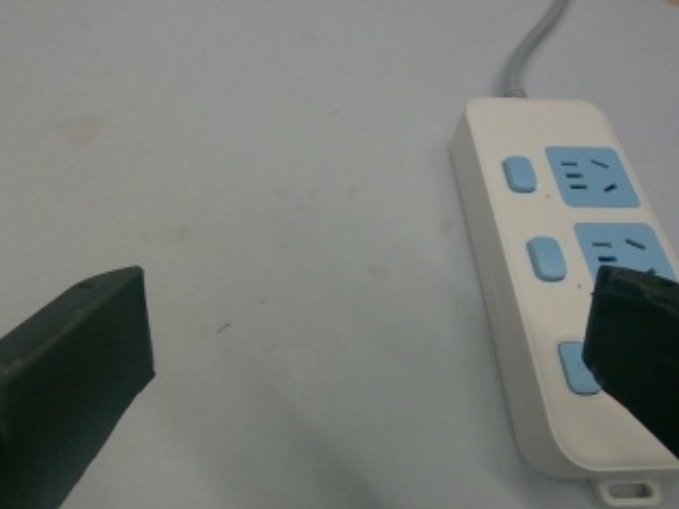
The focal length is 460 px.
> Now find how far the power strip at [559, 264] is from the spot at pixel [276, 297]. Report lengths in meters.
0.112 m
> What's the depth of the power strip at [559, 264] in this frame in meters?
0.176 m
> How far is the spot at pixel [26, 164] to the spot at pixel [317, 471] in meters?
0.196 m
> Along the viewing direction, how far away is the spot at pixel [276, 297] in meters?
0.193 m
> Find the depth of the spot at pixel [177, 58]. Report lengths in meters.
0.266 m
